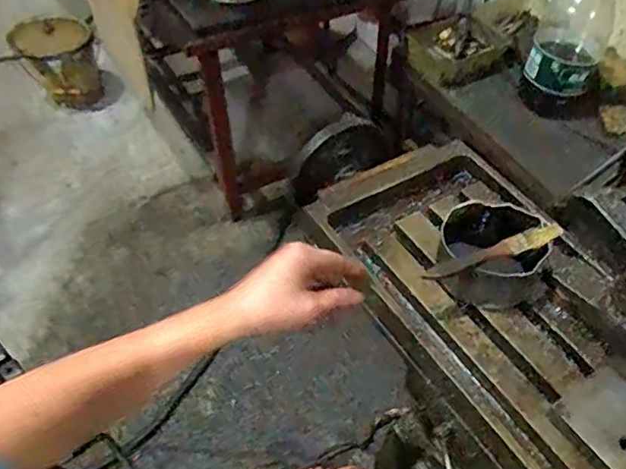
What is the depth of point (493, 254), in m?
0.54
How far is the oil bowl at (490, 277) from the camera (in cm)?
59.0
